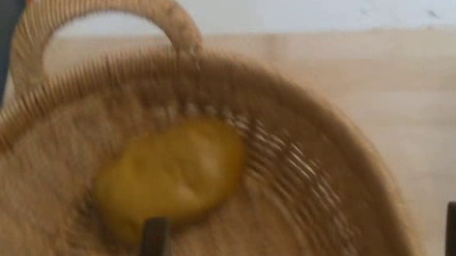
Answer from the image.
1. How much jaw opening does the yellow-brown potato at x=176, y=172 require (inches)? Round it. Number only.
2
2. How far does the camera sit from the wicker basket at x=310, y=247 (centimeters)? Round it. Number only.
36
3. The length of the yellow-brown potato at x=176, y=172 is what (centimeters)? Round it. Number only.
9
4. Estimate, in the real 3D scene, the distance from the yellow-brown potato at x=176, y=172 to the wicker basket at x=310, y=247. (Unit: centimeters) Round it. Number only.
9
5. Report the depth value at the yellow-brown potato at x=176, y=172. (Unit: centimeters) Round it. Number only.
35
